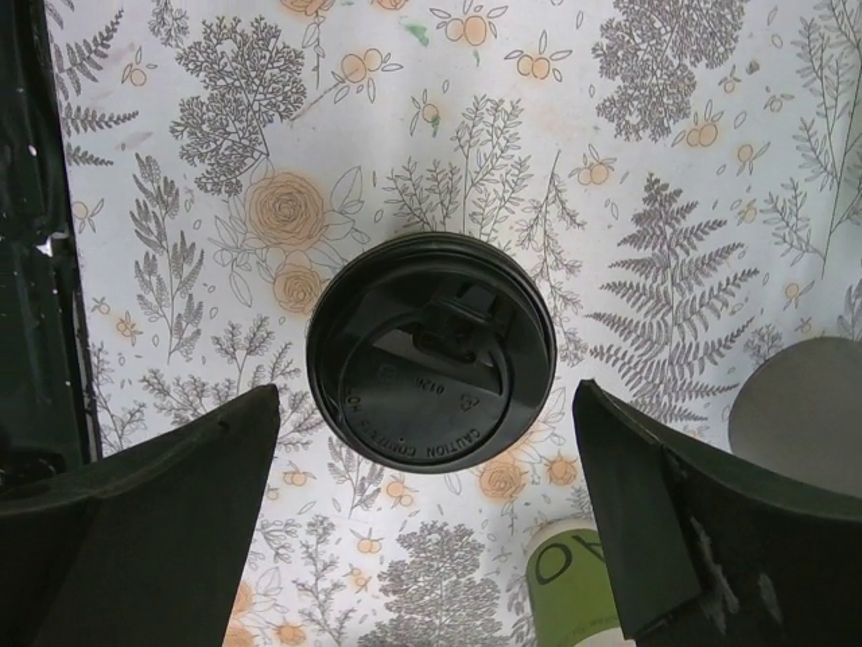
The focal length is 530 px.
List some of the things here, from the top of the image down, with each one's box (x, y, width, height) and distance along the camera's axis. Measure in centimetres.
1. black coffee cup lid: [307, 233, 249, 240]; 17.3 cm
2. gray round object: [729, 337, 133, 159]; 28.6 cm
3. green paper cup: [527, 519, 109, 128]; 30.2 cm

